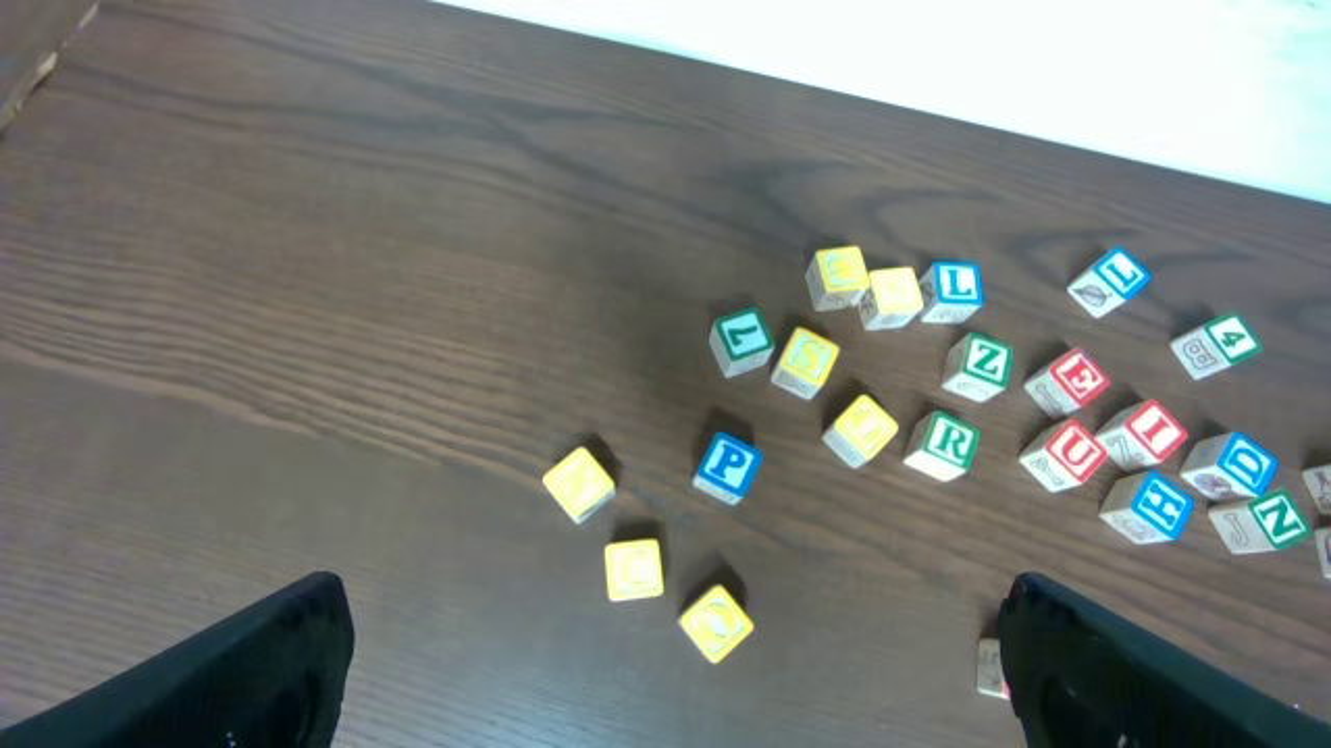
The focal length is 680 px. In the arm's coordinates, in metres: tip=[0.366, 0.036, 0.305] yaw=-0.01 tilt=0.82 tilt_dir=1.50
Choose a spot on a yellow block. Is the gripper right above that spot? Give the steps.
Yellow block: pixel (635, 580)
Going straight down, the gripper lands at: (626, 626)
Error right in the picture ~ 0.003 m
Error up in the picture ~ 0.024 m
Picture right, in the arm's axes = (cos(yaw), sin(yaw)) = (cos(-0.01), sin(-0.01)) = (1.000, -0.010)
Picture up, in the arm's axes = (-sin(yaw), cos(yaw)) = (0.010, 1.000)
Move = error right * picture right + error up * picture up = 0.003 * (1.000, -0.010) + 0.024 * (0.010, 1.000) = (0.003, 0.024) m
New position = tip + move = (0.366, 0.036) + (0.003, 0.024) = (0.369, 0.060) m
Length of the move = sqrt(0.003**2 + 0.024**2) = 0.024 m
Lined up (within 0.02 m)? 0.024 >= 0.02, so no
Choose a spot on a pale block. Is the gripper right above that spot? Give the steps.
Pale block: pixel (834, 277)
Going straight down, the gripper lands at: (626, 626)
Error right in the picture ~ 0.126 m
Error up in the picture ~ 0.213 m
Picture right, in the arm's axes = (cos(yaw), sin(yaw)) = (cos(-0.01), sin(-0.01)) = (1.000, -0.010)
Picture up, in the arm's axes = (-sin(yaw), cos(yaw)) = (0.010, 1.000)
Move = error right * picture right + error up * picture up = 0.126 * (1.000, -0.010) + 0.213 * (0.010, 1.000) = (0.128, 0.212) m
New position = tip + move = (0.366, 0.036) + (0.128, 0.212) = (0.494, 0.248) m
Length of the move = sqrt(0.128**2 + 0.212**2) = 0.248 m
Lined up (within 0.02 m)? 0.248 >= 0.02, so no
